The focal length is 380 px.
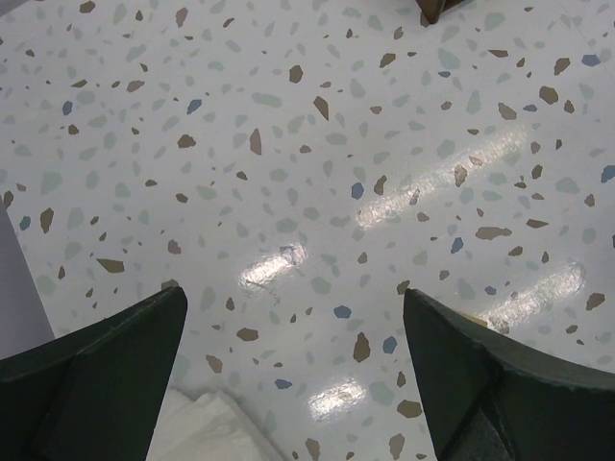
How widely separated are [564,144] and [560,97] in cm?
4.5

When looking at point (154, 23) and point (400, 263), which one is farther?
point (154, 23)

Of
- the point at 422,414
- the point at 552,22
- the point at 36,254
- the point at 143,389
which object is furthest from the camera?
the point at 36,254

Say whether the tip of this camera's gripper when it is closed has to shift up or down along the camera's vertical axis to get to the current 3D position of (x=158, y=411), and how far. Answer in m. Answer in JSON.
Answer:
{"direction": "down", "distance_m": 0.034}

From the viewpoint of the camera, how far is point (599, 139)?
13.18 inches

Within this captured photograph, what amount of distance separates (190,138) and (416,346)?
330 mm

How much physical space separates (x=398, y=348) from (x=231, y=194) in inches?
8.49

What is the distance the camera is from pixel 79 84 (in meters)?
0.41

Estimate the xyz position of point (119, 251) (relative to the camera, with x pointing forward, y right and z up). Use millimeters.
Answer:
(380, -198, -18)

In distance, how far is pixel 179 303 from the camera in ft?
0.46

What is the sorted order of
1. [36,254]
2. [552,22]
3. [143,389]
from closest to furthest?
1. [143,389]
2. [552,22]
3. [36,254]

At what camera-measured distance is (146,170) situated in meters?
0.39

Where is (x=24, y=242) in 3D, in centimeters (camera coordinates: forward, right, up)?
(39.4, -30.8, -0.9)

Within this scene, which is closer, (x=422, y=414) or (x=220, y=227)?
(x=422, y=414)

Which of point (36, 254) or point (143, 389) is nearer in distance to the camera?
point (143, 389)

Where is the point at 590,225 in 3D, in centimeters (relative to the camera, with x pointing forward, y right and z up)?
(32.9, 24.6, 0.7)

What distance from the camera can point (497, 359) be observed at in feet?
0.26

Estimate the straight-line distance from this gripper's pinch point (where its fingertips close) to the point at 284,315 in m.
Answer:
0.21

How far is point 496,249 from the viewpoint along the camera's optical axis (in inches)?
13.24

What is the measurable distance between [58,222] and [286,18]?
0.32m

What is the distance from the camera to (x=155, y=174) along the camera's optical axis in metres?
0.38

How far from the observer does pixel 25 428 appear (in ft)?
0.21

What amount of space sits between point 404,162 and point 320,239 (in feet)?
0.35

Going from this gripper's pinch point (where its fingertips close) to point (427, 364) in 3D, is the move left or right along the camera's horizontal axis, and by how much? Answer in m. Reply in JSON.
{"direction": "right", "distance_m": 0.044}

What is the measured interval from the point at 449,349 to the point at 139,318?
8.7 cm

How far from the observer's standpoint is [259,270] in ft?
1.18

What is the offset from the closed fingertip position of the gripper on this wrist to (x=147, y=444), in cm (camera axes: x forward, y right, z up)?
(-3.5, -4.3, -4.0)
